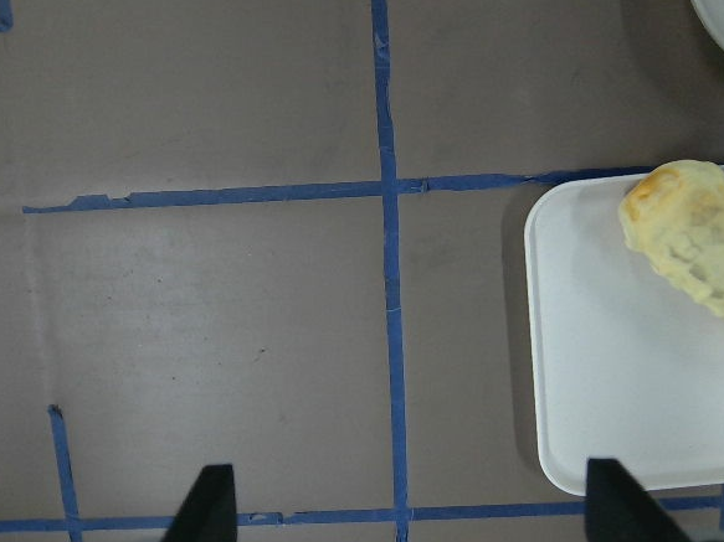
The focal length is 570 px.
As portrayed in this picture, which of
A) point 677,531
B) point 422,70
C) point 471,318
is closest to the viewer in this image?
point 677,531

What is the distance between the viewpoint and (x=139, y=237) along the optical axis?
1.296 feet

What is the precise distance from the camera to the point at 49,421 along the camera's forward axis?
0.42 meters

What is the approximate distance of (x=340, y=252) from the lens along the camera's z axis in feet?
1.29

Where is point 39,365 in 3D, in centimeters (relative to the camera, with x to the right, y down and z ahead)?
(-23.1, 6.8, 41.3)

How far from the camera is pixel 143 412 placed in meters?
0.42

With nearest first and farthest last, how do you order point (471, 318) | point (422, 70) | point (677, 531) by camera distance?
point (677, 531), point (422, 70), point (471, 318)

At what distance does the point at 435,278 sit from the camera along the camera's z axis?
39.4 centimetres

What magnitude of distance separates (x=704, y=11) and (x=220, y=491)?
1.262 ft

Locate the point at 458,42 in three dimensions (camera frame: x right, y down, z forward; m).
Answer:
(0.062, -0.147, 0.366)

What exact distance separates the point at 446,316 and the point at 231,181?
6.82 inches

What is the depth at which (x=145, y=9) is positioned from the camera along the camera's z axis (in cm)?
36.9

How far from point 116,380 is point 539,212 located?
0.32 meters

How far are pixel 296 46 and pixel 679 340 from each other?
326mm

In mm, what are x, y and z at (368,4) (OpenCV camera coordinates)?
(4, -171, 364)

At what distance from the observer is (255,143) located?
0.38 meters

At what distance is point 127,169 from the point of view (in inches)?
15.23

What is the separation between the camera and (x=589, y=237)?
38.3 cm

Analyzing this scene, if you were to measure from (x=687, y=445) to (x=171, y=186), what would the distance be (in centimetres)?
40.4

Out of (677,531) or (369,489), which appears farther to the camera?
(369,489)

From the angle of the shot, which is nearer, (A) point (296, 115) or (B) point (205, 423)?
(A) point (296, 115)

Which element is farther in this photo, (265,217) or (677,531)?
(265,217)

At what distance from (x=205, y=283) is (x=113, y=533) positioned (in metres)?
0.21
